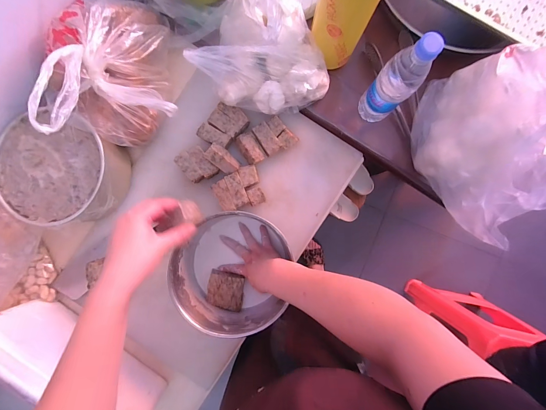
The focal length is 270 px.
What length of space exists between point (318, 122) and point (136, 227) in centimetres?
41.2

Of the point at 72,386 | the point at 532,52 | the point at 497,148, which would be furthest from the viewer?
the point at 497,148

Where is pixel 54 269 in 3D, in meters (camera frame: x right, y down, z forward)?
(-0.470, 0.138, 0.586)

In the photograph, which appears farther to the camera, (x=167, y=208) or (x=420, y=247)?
(x=420, y=247)

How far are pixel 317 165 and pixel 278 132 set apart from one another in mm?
108

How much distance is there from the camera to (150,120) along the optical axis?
542mm

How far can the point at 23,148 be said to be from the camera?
50.0 centimetres

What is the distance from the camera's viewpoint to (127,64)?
0.49 metres

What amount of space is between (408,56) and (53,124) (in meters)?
0.52

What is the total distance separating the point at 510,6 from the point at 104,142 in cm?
79.2

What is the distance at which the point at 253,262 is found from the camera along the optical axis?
0.51m

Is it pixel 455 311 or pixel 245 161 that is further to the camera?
pixel 455 311

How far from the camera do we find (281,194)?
0.59m

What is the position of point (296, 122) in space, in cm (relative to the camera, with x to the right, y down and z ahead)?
(5.0, -17.7, 58.3)

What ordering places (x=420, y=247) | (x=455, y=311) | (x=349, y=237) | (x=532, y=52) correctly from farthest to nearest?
(x=420, y=247), (x=349, y=237), (x=455, y=311), (x=532, y=52)

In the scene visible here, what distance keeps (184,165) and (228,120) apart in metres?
0.13

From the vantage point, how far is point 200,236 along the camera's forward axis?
0.57m

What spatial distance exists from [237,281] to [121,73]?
44.6cm

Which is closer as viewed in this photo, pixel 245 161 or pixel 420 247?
pixel 245 161

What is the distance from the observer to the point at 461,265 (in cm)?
153.5

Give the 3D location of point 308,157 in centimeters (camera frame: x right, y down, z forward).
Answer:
(7.5, -10.3, 58.5)

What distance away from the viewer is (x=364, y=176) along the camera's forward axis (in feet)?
3.28

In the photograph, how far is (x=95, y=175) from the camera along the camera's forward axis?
0.49 m
